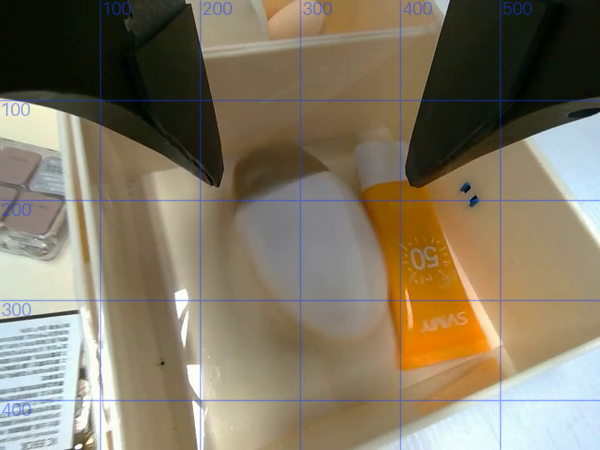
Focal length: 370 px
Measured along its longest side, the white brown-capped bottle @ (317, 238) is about 11.1 cm.
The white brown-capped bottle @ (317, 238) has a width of 6.4 cm.
